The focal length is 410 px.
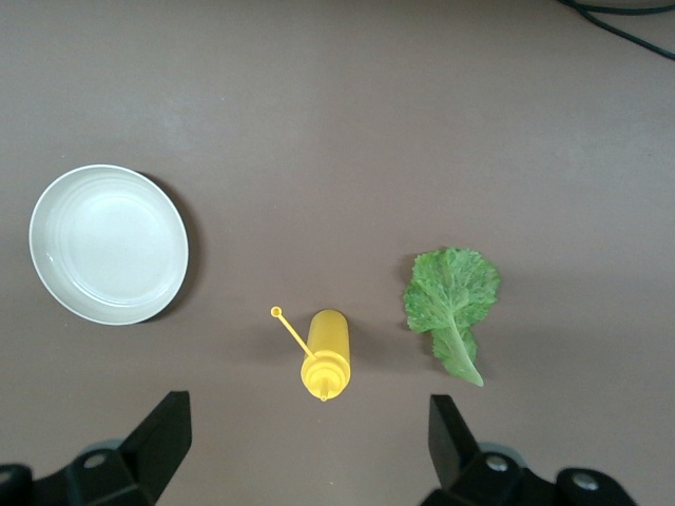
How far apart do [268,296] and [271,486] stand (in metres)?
0.279

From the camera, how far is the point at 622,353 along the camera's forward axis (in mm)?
519

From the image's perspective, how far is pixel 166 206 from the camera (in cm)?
49.7

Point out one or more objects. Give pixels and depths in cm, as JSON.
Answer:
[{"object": "lettuce", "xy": [450, 302], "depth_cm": 49.5}]

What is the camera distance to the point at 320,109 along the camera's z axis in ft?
1.592

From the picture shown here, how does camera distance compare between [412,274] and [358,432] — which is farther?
[358,432]

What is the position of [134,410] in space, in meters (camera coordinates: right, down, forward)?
(-0.286, 0.217, 0.563)

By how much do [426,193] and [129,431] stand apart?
1.710 feet

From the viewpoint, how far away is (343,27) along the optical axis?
0.470 meters

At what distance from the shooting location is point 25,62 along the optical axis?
491 mm

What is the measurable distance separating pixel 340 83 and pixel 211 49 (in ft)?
0.518

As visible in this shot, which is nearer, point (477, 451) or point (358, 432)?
point (477, 451)

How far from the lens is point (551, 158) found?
48.3 centimetres

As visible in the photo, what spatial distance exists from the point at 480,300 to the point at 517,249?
0.080 metres

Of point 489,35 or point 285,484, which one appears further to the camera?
point 285,484

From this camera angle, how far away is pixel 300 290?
524 mm

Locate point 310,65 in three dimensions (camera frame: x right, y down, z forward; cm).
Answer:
(-3.5, -22.2, 47.8)

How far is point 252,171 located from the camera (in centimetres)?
50.1
